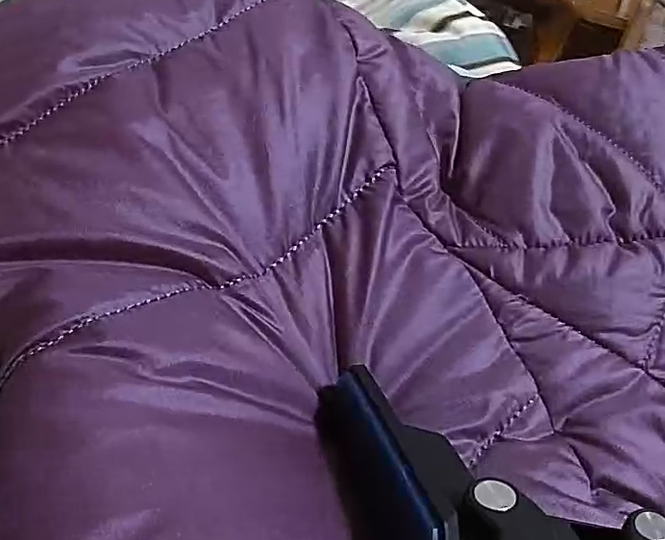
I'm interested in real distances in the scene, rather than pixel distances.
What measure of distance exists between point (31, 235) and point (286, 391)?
0.194 feet

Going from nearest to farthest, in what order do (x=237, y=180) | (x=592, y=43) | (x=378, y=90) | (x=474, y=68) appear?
(x=237, y=180), (x=378, y=90), (x=474, y=68), (x=592, y=43)

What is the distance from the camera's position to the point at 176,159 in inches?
4.83

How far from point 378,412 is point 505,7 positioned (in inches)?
67.52

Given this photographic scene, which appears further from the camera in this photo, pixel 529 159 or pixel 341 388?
pixel 529 159

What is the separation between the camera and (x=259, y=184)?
0.131 metres

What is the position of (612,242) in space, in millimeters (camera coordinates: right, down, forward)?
(85, -7, 163)

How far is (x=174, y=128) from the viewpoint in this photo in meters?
0.126

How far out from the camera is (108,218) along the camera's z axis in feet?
0.367

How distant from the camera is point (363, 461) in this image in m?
0.098

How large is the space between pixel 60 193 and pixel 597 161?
0.498 feet

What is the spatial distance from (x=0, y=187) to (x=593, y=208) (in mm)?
159

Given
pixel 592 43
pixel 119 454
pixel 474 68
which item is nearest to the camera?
pixel 119 454

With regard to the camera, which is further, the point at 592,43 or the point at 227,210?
the point at 592,43

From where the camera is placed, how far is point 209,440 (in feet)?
0.310

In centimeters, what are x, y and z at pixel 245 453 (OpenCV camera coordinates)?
(-1.3, 3.1, 9.6)

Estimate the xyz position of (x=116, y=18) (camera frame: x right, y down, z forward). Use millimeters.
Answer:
(-54, -66, 138)

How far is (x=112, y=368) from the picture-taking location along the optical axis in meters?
0.096

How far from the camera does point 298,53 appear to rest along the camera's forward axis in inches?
5.96

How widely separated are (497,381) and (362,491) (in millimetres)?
52

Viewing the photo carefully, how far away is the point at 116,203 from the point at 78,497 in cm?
6.0

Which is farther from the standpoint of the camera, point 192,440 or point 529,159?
point 529,159

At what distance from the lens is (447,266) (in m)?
0.148
